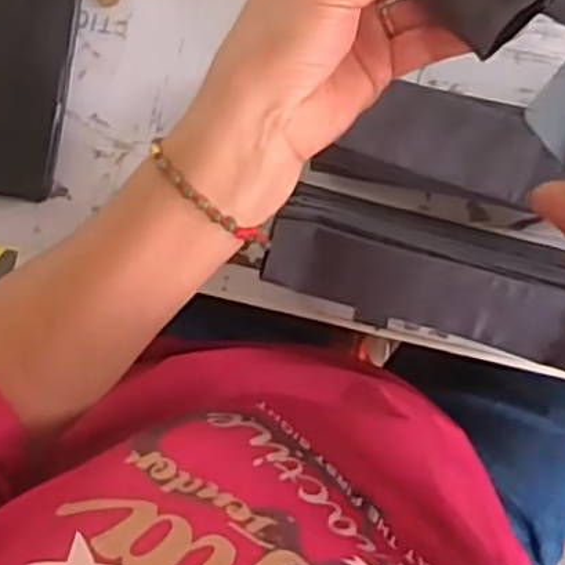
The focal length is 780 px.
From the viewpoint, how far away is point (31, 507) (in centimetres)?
28.8

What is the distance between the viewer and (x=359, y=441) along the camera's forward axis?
0.419 m

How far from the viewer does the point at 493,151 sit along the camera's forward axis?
457 mm

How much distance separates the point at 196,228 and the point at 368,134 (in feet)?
0.506

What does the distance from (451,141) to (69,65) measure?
0.249 m

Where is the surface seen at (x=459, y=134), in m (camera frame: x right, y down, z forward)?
(0.096, -0.083, 0.458)

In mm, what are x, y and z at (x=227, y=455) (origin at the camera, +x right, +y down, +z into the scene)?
(-26, 77, 346)

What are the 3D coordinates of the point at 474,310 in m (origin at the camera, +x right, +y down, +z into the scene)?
(0.107, 0.016, 0.470)

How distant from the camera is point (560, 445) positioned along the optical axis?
0.589 m

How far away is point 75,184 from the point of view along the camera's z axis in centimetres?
51.4

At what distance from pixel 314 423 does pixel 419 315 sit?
10.3 centimetres

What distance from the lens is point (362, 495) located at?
1.306 ft

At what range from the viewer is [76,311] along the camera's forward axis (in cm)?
35.1

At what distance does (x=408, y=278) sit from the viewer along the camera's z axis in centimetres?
46.9

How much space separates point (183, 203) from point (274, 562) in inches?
5.92

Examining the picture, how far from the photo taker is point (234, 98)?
329 mm
